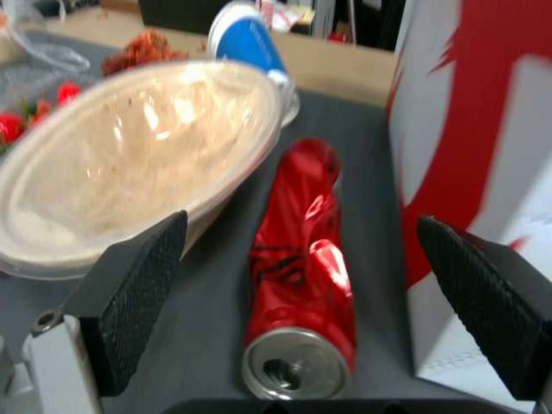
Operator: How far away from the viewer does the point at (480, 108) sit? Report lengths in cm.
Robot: ~13 centimeters.
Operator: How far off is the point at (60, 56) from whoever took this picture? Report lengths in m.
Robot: ~0.45 meters.
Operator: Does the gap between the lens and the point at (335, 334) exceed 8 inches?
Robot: Nope.
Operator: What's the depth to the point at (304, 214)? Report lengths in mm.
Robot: ~179 millimeters.
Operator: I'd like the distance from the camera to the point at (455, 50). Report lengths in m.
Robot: ~0.16 meters.
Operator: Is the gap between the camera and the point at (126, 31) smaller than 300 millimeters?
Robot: Nope.
